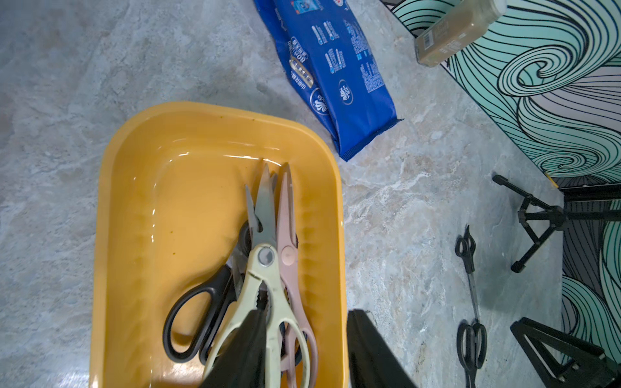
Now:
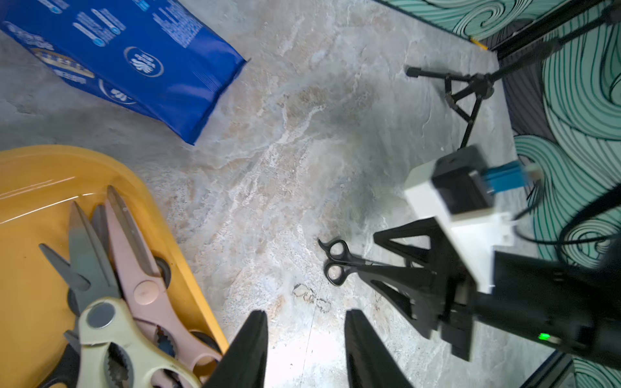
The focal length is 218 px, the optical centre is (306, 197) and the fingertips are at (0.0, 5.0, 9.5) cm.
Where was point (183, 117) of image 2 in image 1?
[347, 139]
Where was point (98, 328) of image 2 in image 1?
[261, 265]
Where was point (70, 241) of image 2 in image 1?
[259, 191]
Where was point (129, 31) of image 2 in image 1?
[345, 69]
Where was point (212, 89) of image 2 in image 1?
[371, 128]
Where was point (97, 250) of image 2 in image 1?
[272, 206]
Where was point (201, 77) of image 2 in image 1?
[369, 117]
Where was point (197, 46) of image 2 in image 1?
[374, 95]
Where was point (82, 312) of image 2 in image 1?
[254, 247]
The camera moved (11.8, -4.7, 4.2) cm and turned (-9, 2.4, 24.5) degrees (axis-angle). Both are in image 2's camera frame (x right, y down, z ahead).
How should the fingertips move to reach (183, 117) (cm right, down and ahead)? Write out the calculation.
Match in image 1: (347, 139)
Lens distortion: small
Corrected for the turn = (347, 139) rotated by (9, -2.4, -24.5) degrees = (303, 91)
Parallax in x = 303 - 183 = 120 px
Pixels from centre = 303 - 306 = -3 px
Depth = (focal length * move right - pixels from centre * move ahead) / parallax = (218 * 11.8 - (-3) * 4.2) / 120 = (2572.4 - (-12.6)) / 120 = 2585 / 120 = 21.5 cm
Right of the camera ≈ -12.1 cm
Down from the camera ≈ -7.4 cm
From the fingertips = (right, down, depth) - fingertips = (-12.1, -7.4, 21.5) - (0.0, 5.0, 9.5) = (-12.1, -12.4, 12.0) cm
Would the fingertips close on that exact spot? no
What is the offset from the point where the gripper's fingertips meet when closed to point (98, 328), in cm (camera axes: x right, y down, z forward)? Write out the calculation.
Match in image 1: (261, 265)
Lens distortion: small
Corrected for the turn = (261, 265) rotated by (9, -2.4, -24.5) degrees = (278, 244)
Parallax in x = 278 - 98 = 180 px
Pixels from centre = 278 - 306 = -28 px
Depth = (focal length * move right - pixels from centre * move ahead) / parallax = (218 * 11.8 - (-28) * 4.2) / 180 = (2572.4 - (-117.6)) / 180 = 2690 / 180 = 14.9 cm
Right of the camera ≈ -14.3 cm
Down from the camera ≈ 8.4 cm
From the fingertips = (right, down, depth) - fingertips = (-14.3, 8.4, 14.9) - (0.0, 5.0, 9.5) = (-14.3, 3.4, 5.4) cm
Would the fingertips close on that exact spot? no
